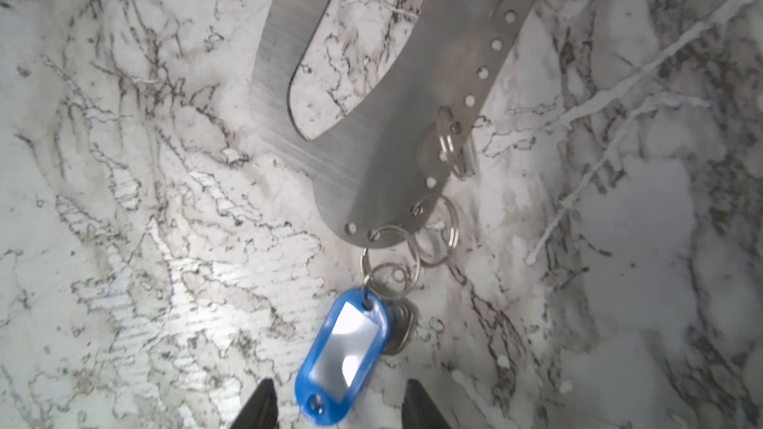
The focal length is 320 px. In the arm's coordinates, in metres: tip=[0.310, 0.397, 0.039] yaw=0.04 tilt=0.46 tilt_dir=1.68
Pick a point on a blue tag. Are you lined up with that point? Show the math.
Blue tag: pixel (344, 353)
Where the gripper would land: (339, 368)
Gap right in the image ≈ 0.001 m
Gap up in the image ≈ 0.005 m
Image right, in the arm's axes = (cos(yaw), sin(yaw)) = (cos(0.04), sin(0.04)) = (0.999, 0.040)
Image up, in the arm's axes = (-sin(yaw), cos(yaw)) = (-0.040, 0.999)
Move = gap right × image right + gap up × image up = 0.001 × (0.999, 0.040) + 0.005 × (-0.040, 0.999) = (0.001, 0.005) m
Target = tip + move = (0.310, 0.397) + (0.001, 0.005) = (0.311, 0.402) m
Length of the move = √(0.001² + 0.005²) = 0.005 m
Lined up (within 0.02 m)? 0.005 < 0.02, so yes
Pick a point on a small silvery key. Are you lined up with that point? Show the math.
Small silvery key: pixel (403, 331)
Where the gripper would land: (339, 368)
Gap right in the image ≈ 0.023 m
Gap up in the image ≈ 0.012 m
Image right, in the arm's axes = (cos(yaw), sin(yaw)) = (cos(0.04), sin(0.04)) = (0.999, 0.040)
Image up, in the arm's axes = (-sin(yaw), cos(yaw)) = (-0.040, 0.999)
Move = gap right × image right + gap up × image up = 0.023 × (0.999, 0.040) + 0.012 × (-0.040, 0.999) = (0.022, 0.013) m
Target = tip + move = (0.310, 0.397) + (0.022, 0.013) = (0.332, 0.410) m
Length of the move = √(0.022² + 0.013²) = 0.026 m
Lined up (within 0.02 m)? 0.026 ≥ 0.02, so no
